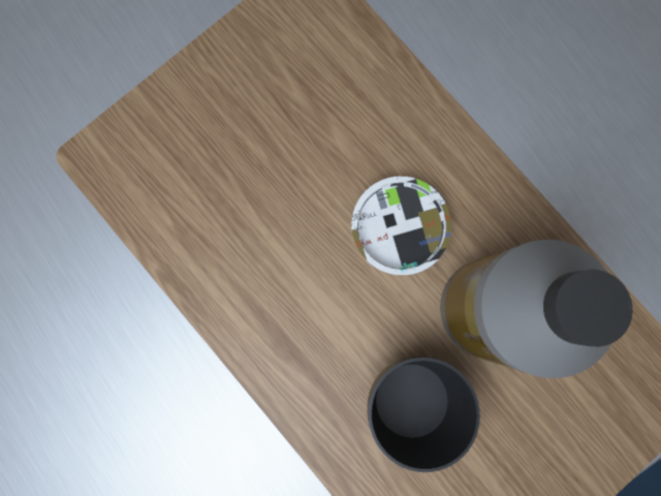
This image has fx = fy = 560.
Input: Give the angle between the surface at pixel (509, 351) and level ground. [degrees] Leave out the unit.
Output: 56
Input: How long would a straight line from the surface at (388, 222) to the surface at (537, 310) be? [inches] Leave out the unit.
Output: 6
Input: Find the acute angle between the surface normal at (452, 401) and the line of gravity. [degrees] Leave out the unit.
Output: 73
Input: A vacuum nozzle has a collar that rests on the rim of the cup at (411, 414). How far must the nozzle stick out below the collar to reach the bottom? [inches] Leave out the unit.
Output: 2
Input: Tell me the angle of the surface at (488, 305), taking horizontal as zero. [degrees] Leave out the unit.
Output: 56
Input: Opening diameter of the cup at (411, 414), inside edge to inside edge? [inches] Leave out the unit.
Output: 2
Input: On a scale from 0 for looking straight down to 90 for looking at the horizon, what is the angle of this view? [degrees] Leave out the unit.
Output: 6
